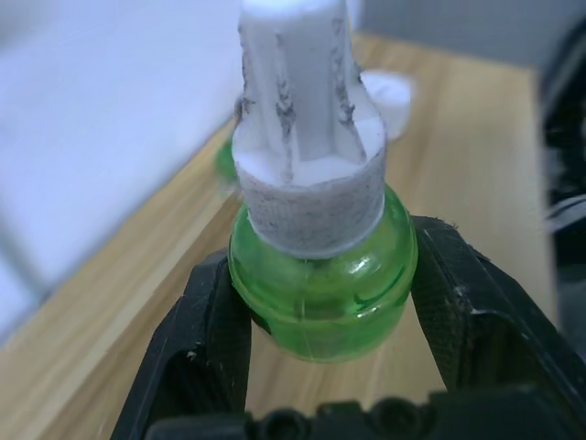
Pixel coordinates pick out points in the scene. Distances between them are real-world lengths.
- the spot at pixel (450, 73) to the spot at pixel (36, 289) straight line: 42.6 cm.
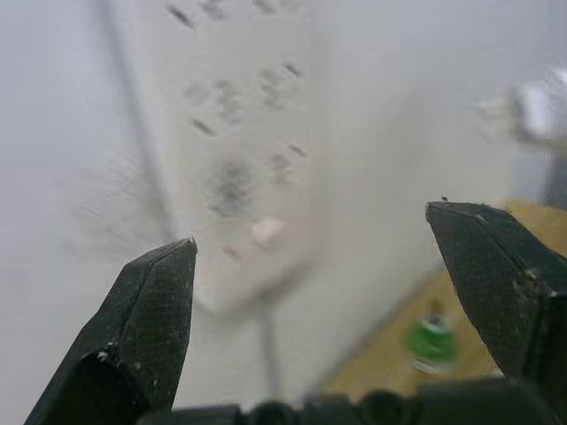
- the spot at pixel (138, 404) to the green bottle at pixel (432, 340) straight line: 34.2 cm.
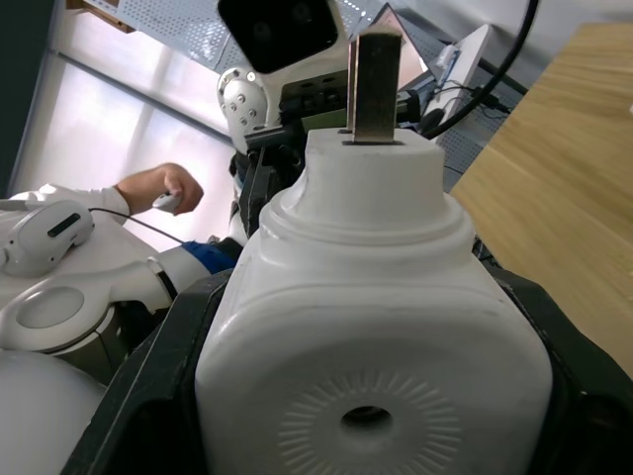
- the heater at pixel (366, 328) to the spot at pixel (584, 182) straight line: 43.0 cm.
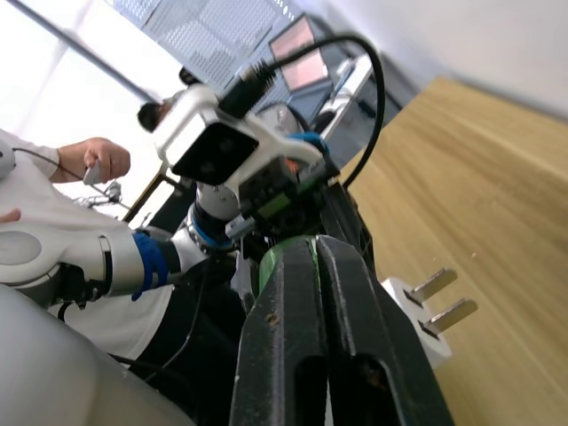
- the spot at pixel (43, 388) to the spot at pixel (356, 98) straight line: 95.9 cm.
